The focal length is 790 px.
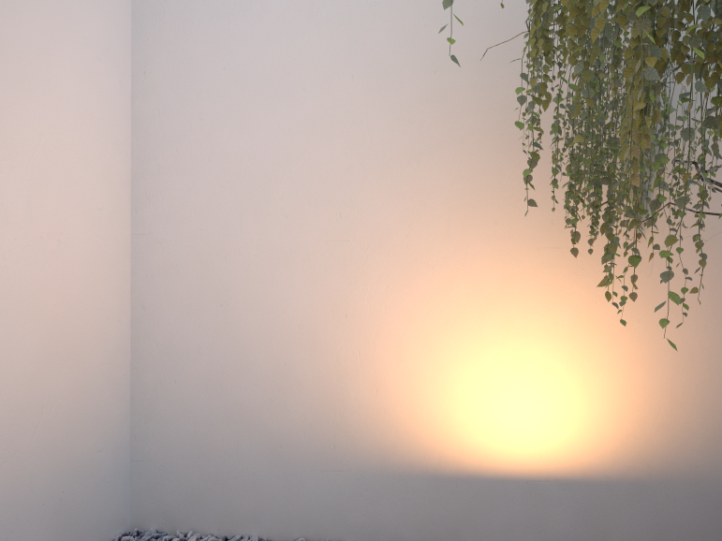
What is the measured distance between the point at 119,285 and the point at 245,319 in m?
0.48

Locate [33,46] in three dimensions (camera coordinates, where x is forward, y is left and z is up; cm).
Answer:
(279, 99, 68)

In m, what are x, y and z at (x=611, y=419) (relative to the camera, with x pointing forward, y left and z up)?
(2.75, -0.92, -0.55)

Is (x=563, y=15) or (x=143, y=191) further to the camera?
(x=143, y=191)

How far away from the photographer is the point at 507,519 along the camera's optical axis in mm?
2878

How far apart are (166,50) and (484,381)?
5.65 ft

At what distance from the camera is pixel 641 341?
272 cm

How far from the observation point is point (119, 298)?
324cm

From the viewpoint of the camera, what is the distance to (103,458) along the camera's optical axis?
316 cm

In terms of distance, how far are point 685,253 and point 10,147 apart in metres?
2.19

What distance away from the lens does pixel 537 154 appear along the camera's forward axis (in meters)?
2.46

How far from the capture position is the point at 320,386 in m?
3.08

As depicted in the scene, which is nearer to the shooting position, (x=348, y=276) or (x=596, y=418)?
(x=596, y=418)

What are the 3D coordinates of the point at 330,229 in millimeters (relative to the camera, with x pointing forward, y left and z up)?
(3058, 108, 149)

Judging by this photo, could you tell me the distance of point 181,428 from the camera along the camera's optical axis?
3256 millimetres

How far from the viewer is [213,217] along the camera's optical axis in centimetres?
319

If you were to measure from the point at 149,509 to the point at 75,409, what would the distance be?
562 millimetres

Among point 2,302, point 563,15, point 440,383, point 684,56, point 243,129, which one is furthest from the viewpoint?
point 243,129

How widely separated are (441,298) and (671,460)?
1.05m

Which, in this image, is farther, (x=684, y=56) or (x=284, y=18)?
(x=284, y=18)

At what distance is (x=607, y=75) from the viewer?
78.8 inches

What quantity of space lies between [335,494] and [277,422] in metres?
0.36

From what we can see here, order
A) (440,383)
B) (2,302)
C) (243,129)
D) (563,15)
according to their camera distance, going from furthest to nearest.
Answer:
(243,129)
(440,383)
(2,302)
(563,15)
